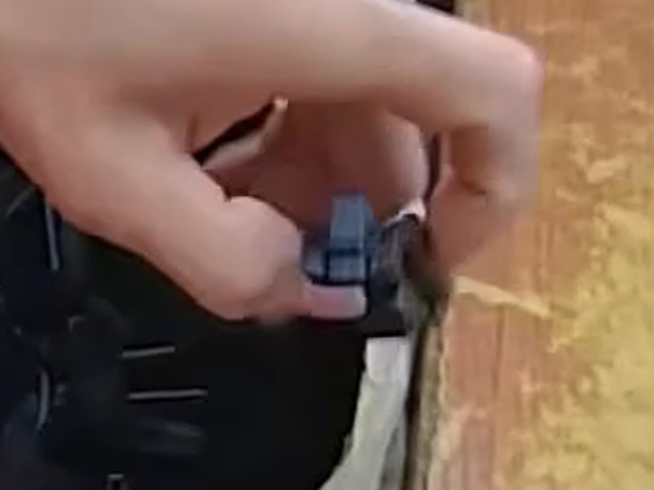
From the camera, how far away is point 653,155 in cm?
39.9

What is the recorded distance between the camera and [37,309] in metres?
0.575

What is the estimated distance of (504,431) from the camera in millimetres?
358

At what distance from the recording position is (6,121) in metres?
0.221

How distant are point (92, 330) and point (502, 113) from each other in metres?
0.387

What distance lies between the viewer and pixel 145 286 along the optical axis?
57.1 centimetres

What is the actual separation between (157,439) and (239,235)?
0.357 m

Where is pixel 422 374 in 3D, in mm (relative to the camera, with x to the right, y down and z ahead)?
(26, 36, 366)

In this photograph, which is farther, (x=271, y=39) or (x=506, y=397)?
(x=506, y=397)

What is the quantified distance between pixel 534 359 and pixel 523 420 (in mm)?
18

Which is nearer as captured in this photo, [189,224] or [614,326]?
[189,224]

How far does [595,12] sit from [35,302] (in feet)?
0.943

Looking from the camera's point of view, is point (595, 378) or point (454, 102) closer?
point (454, 102)

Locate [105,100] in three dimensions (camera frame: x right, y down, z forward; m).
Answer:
(-0.037, -0.025, 0.216)

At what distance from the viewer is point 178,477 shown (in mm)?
561

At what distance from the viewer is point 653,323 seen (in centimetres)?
37.3

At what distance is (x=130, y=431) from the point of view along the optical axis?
56.6cm

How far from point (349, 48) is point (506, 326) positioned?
0.178 meters

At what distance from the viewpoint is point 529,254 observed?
0.382 metres

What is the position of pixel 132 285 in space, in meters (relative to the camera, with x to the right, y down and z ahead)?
(-0.086, 0.018, 0.572)

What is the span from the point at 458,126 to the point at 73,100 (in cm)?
6.5
